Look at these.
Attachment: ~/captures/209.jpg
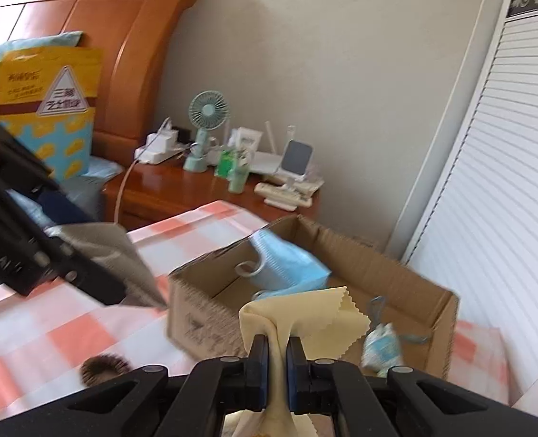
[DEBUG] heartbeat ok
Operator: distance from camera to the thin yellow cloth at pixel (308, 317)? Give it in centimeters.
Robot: 14.0 centimeters
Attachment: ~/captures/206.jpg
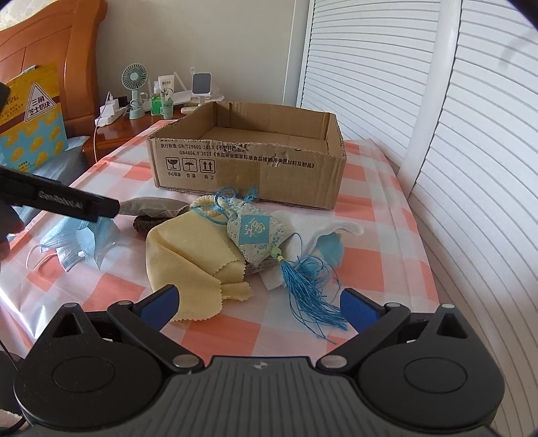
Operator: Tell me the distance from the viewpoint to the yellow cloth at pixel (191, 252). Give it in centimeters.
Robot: 21.5 centimeters
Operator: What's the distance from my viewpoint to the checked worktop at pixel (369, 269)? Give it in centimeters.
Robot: 24.6 centimeters
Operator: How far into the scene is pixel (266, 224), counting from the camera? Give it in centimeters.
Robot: 23.0 centimeters
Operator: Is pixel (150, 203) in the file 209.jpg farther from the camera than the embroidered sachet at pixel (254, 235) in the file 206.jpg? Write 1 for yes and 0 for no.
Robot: 1
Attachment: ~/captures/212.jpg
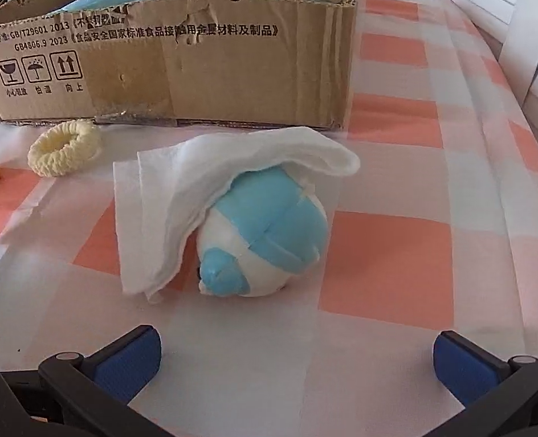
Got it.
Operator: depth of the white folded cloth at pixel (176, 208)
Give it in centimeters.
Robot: 14.9 centimeters
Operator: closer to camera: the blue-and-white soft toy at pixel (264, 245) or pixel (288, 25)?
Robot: The blue-and-white soft toy at pixel (264, 245)
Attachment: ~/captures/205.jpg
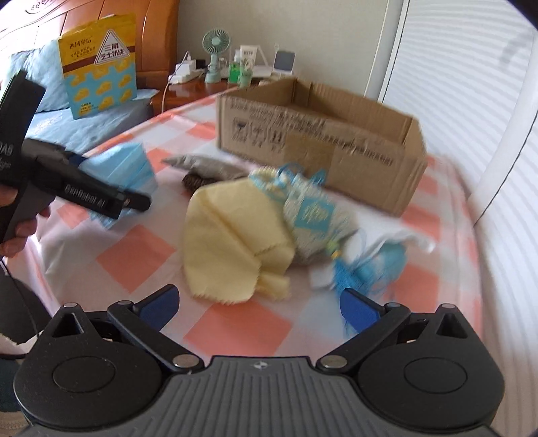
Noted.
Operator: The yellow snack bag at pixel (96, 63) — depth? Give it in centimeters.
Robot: 50.8 centimeters
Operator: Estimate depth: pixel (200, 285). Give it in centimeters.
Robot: 17.5 centimeters
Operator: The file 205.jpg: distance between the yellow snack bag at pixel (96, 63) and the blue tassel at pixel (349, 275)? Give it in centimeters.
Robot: 84.8 centimeters
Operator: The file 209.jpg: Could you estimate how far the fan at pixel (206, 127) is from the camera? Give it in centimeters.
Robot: 88.8 centimeters
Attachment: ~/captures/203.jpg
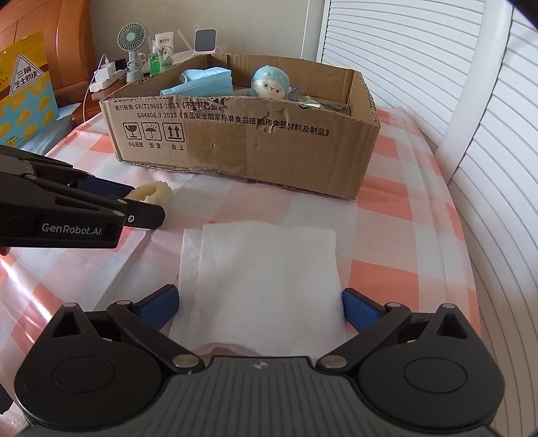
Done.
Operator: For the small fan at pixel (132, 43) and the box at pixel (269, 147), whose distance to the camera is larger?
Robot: The small fan
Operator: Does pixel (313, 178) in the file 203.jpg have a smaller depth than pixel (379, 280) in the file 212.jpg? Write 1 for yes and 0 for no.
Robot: 0
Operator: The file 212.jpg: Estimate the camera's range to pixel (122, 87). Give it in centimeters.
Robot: 23.3 centimeters
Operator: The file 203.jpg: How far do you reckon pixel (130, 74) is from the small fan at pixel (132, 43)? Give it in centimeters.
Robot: 11.5 centimeters
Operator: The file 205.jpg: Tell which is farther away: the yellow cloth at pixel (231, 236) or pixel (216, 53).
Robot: Pixel (216, 53)
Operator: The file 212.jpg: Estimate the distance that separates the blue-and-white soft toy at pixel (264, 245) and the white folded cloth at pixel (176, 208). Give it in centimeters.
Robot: 3.6 centimeters
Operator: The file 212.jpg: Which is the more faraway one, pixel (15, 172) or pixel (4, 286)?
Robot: Pixel (15, 172)
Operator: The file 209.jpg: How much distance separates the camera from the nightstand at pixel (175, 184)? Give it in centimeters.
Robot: 82.0 centimeters
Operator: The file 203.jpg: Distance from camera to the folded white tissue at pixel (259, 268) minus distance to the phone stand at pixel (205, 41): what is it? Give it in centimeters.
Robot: -43.2 centimeters
